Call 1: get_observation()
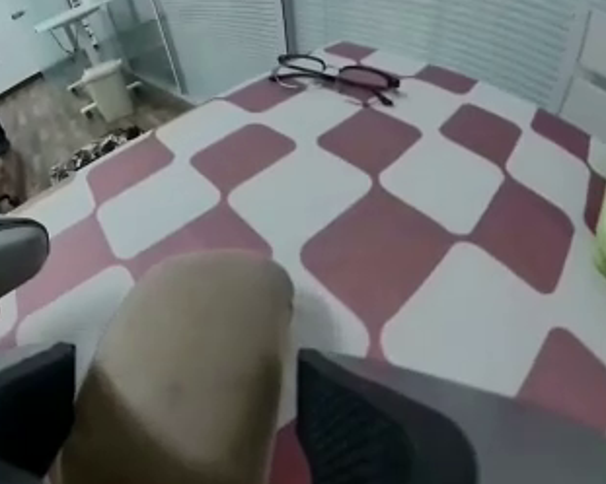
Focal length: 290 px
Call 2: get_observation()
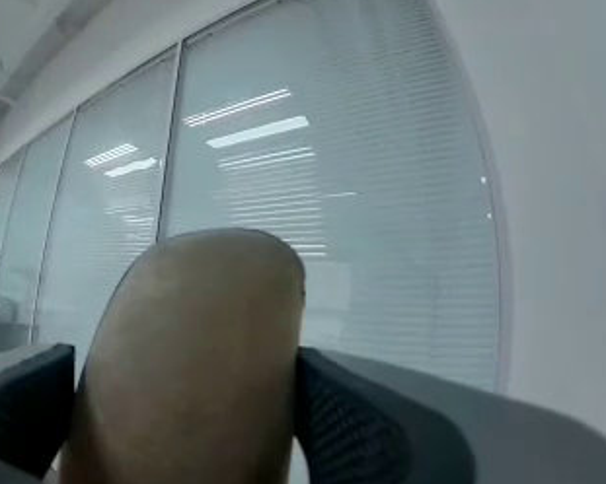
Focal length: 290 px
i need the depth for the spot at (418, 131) about 81.0 centimetres
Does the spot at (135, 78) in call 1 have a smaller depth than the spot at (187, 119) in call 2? no
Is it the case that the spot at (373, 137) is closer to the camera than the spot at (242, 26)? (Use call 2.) yes
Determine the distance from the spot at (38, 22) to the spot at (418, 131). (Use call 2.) about 310.5 centimetres
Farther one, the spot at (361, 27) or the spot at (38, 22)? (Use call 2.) the spot at (38, 22)
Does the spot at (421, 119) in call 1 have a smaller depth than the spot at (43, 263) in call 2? yes
